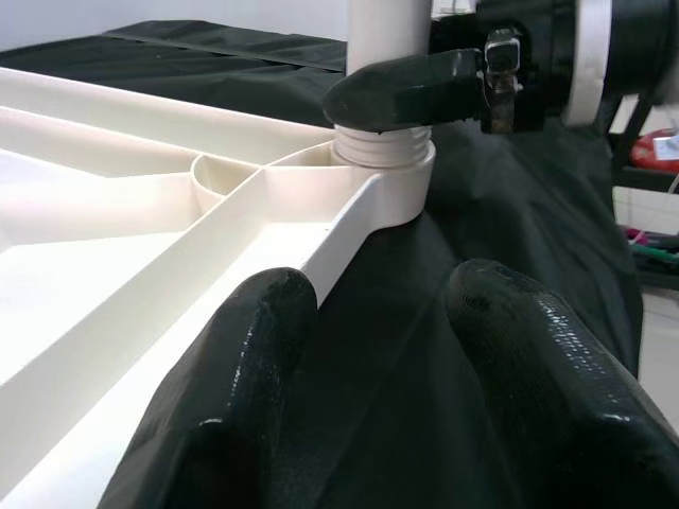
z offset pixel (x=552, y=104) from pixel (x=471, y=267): 7.9 cm.
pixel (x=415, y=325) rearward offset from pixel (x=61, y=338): 4.4 cm.
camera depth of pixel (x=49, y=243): 21.7 cm.
